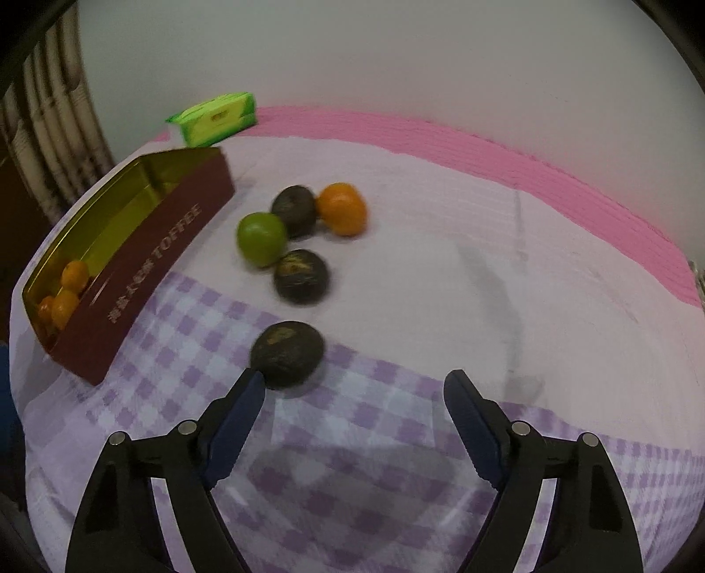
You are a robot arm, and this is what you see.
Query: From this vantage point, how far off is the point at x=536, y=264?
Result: It's about 7.6 in away.
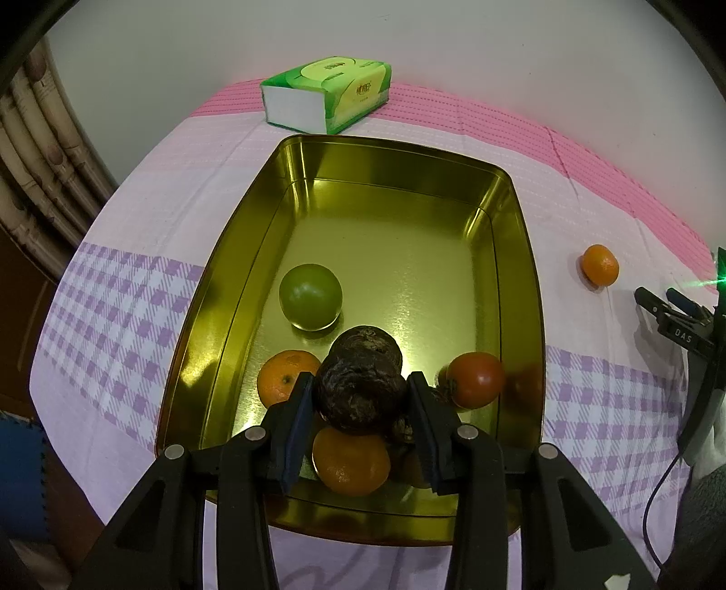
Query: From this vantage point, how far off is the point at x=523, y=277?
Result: It's about 5.7 in away.
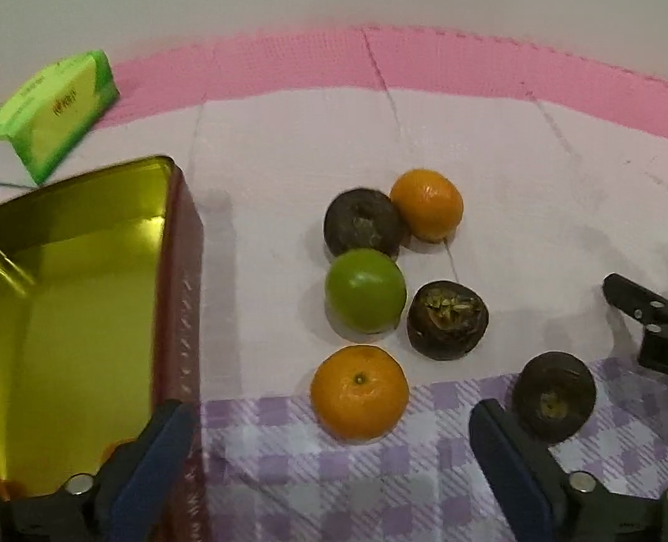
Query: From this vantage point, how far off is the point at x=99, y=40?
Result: It's about 13.2 in away.
